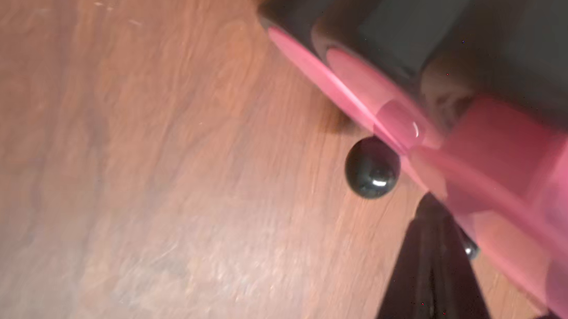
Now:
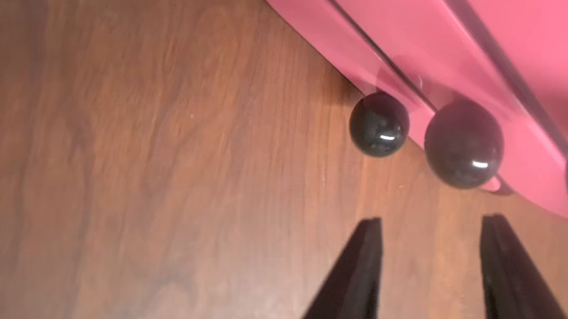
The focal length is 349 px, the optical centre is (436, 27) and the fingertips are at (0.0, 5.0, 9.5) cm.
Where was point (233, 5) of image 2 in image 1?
[251, 21]
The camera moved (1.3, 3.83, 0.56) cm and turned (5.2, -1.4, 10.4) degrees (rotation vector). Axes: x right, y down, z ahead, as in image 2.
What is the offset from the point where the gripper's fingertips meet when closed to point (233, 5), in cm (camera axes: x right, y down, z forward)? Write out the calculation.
In image 1: (251, 21)
Lens distortion: small
With the camera's turn undone = (251, 21) rotated by (-5.2, 1.4, -10.4) degrees = (265, 85)
Disparity in y = 85 - 5 = 80 px
Pixels from centre = 85 - 27 = 58 px
Depth = (focal length * move down - pixels from centre * move ahead) / disparity = (349 * 3.83 - 58 * 0.56) / 80 = (1336.67 - 32.48) / 80 = 1304.19 / 80 = 16.3 cm
Right of the camera = (x - centre x) * depth / focal length = (233 - 436) * 16.3 / 349 = -9.5 cm
Down from the camera = (y - centre y) * depth / focal length = (5 - 27) * 16.3 / 349 = -1.0 cm
Offset = (right, down, depth) - fingertips = (-9.5, -1.0, 16.3) - (0.0, 5.0, 9.5) = (-9.5, -6.0, 6.8) cm
Is that point where the fingertips would close? no
